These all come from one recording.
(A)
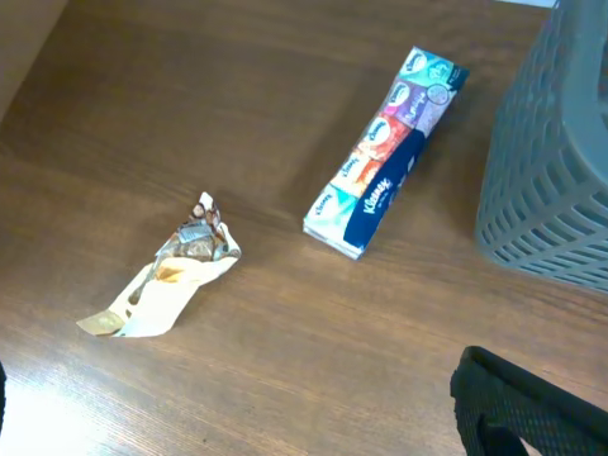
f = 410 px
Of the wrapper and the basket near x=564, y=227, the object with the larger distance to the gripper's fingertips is the wrapper.
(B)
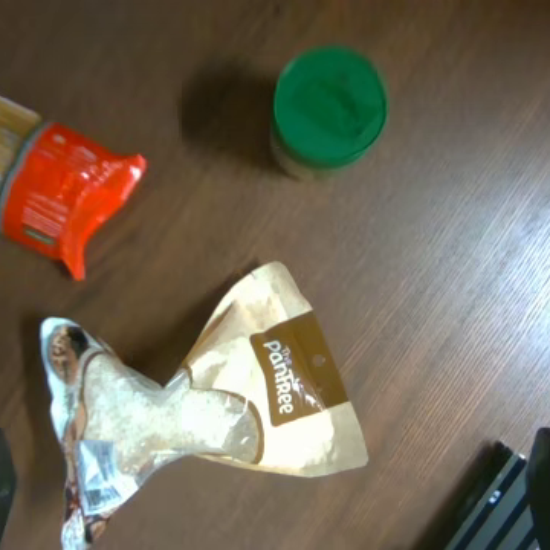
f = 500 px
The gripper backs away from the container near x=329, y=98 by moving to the left.
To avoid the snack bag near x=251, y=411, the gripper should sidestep right.
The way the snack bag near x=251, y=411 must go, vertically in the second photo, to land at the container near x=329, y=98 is up.
